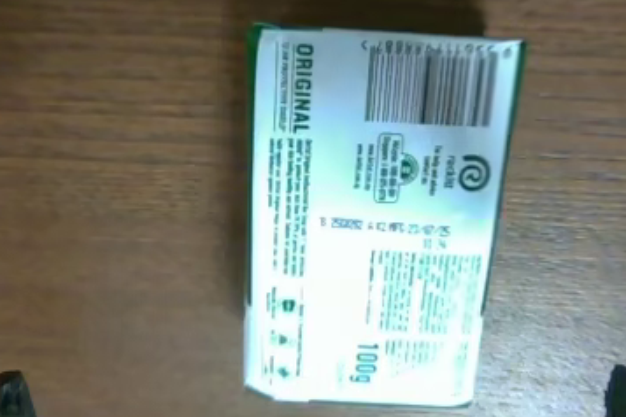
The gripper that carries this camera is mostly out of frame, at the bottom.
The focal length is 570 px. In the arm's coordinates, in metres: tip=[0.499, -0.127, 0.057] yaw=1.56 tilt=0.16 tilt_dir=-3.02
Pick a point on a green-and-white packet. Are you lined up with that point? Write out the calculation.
Green-and-white packet: pixel (381, 216)
Going straight down, the gripper lands at: (309, 305)
Error right in the picture ≈ 0.016 m
Error up in the picture ≈ 0.022 m
Picture right, in the arm's axes = (cos(yaw), sin(yaw)) = (cos(1.56), sin(1.56)) = (0.011, 1.000)
Picture up, in the arm's axes = (-sin(yaw), cos(yaw)) = (-1.000, 0.011)
Move = error right × picture right + error up × picture up = 0.016 × (0.011, 1.000) + 0.022 × (-1.000, 0.011) = (-0.022, 0.016) m
Goal = tip + move = (0.499, -0.127) + (-0.022, 0.016) = (0.477, -0.111) m
Length of the move = √((-0.022)² + 0.016²) = 0.027 m
Lined up (within 0.02 m)? 0.027 ≥ 0.02, so no
